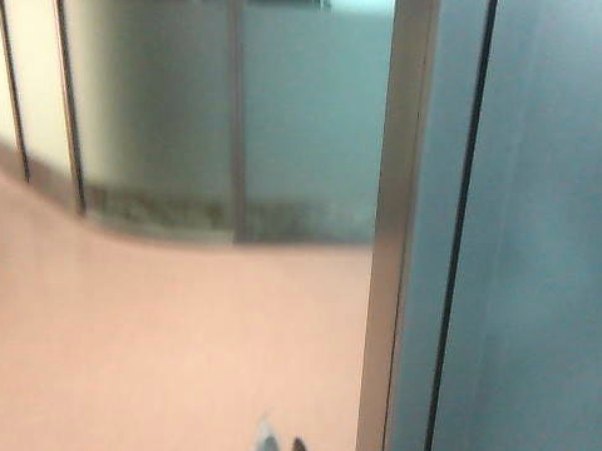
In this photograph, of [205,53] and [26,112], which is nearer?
[205,53]

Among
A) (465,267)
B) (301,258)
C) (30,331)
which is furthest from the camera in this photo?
(301,258)

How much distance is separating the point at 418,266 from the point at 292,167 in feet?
7.97

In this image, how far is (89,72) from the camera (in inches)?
107.66

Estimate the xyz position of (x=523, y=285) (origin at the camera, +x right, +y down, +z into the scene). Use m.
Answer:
(0.129, 0.035, 0.323)

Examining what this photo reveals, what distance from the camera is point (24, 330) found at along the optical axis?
211.4 centimetres

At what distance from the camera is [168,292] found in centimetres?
239.8

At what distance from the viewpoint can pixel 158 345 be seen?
2.03 metres

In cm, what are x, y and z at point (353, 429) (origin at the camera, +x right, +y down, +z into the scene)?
(15.2, 59.4, 164.5)

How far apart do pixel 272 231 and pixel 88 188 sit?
3.273 feet

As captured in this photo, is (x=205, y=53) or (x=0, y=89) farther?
(x=0, y=89)

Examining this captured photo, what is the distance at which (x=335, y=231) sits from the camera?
2.87 meters

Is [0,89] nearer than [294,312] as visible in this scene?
No

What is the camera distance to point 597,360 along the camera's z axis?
35.0 centimetres

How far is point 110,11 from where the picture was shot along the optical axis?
2544 millimetres

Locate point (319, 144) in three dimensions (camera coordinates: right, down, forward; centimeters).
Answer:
(8.6, -38.0, 267.4)

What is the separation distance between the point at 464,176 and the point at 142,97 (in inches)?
100.37

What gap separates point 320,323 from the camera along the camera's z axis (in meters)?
2.19

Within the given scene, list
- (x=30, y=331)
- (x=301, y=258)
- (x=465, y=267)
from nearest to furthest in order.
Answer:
1. (x=465, y=267)
2. (x=30, y=331)
3. (x=301, y=258)

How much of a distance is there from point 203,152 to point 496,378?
2.46 m

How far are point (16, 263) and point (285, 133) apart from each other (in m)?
1.32

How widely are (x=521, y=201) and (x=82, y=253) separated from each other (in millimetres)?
2671

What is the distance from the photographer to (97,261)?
2651 mm
